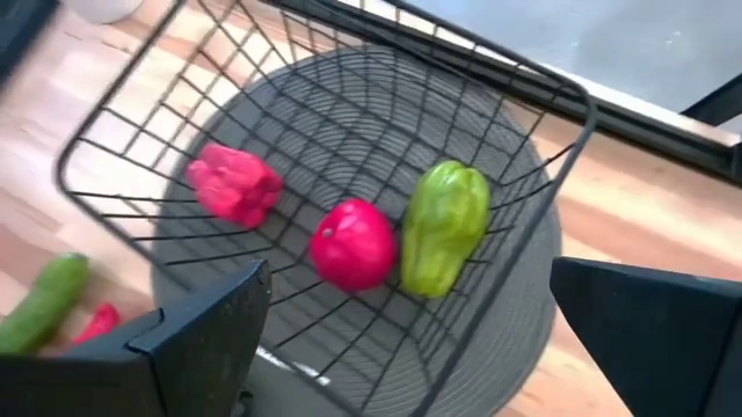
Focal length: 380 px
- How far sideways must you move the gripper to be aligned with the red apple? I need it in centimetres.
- 3.0 cm left
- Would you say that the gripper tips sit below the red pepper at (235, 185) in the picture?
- yes
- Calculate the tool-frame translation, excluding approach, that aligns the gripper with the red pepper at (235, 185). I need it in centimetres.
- 12.7 cm left, 3.3 cm down
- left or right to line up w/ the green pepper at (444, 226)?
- right
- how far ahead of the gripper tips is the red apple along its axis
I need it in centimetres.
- 15.2 cm
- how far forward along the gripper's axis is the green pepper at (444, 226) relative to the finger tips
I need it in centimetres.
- 15.1 cm
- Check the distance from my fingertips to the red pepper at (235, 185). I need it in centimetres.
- 23.4 cm
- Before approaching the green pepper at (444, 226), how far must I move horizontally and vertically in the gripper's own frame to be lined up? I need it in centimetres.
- 3.6 cm right, 5.0 cm down
